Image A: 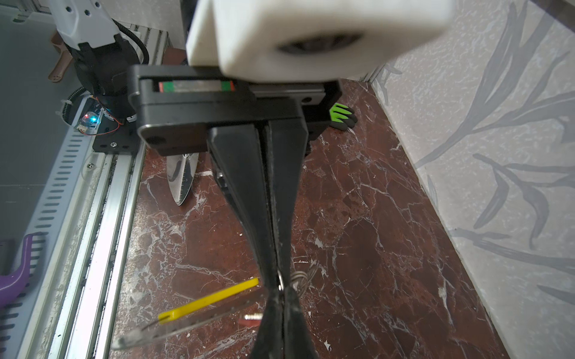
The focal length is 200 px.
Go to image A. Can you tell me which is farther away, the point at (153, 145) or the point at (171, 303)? the point at (171, 303)
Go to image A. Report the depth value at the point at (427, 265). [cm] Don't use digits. forty-six centimetres
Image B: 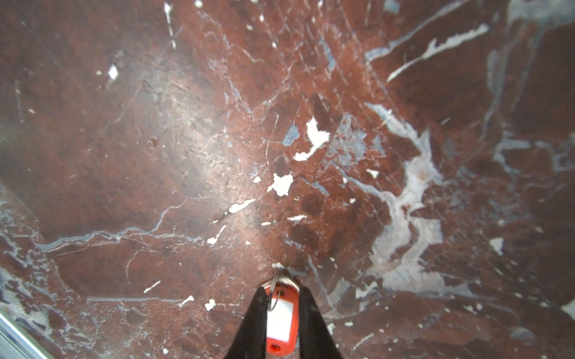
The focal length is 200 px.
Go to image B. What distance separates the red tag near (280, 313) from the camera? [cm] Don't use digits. eleven centimetres
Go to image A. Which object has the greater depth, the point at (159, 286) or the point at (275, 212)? the point at (159, 286)
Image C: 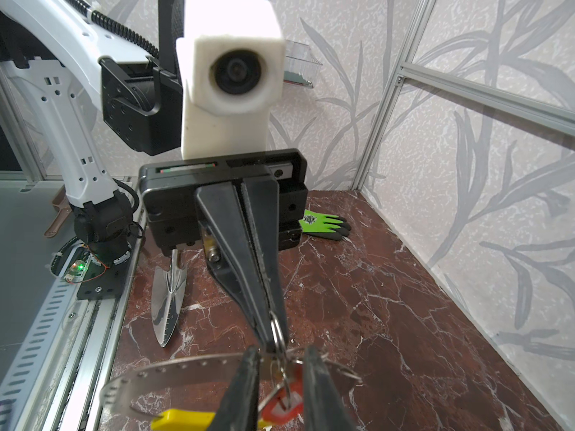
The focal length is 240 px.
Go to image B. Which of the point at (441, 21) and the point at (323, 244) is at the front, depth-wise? the point at (441, 21)
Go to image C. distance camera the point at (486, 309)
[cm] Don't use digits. fifty-six centimetres
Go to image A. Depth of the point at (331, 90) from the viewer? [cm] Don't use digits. eleven centimetres
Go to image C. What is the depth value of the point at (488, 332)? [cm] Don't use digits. fifty-six centimetres
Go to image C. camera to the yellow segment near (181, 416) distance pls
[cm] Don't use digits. eleven centimetres
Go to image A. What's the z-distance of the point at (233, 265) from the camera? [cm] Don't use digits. thirty-five centimetres
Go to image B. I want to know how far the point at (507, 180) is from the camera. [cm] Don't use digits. eight centimetres
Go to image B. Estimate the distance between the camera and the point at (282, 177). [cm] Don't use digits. nine centimetres
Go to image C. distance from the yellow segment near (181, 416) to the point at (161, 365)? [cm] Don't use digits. three centimetres
